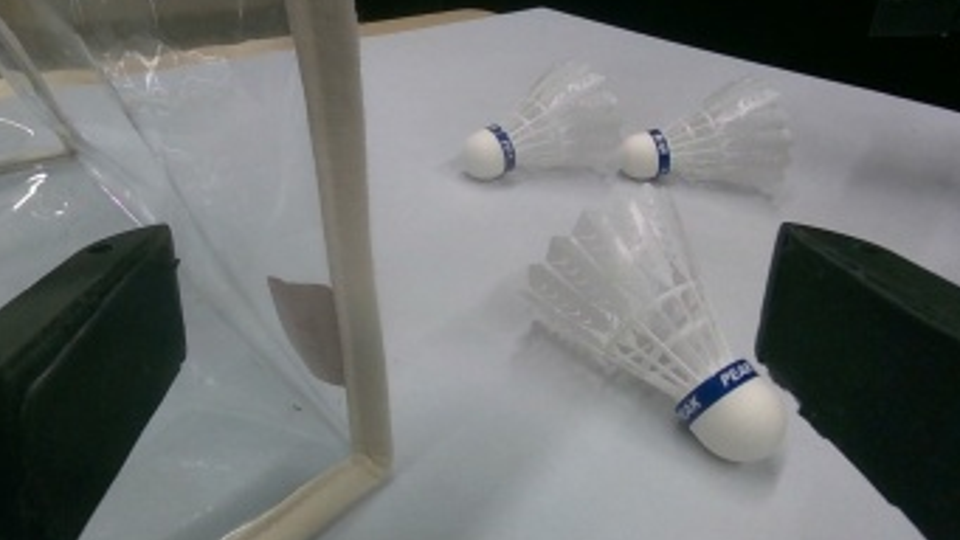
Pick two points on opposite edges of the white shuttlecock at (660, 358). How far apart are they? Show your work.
Actual size ≈ 7.8 cm
Opposite edges: (581, 218), (713, 451)
Size in the image = √((713 - 581)² + (451 - 218)²) = 268 px
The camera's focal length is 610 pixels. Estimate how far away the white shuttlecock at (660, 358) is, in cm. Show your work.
Depth = focal length × actual size / size in the image = 610 × 7.8 / 268 = 17.8 cm
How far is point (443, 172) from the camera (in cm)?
33.3
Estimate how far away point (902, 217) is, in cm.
32.9
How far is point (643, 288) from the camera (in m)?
0.188
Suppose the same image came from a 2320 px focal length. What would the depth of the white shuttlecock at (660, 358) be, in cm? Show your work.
Depth = focal length × actual size / size in the image = 2320 × 7.8 / 268 = 67.5 cm
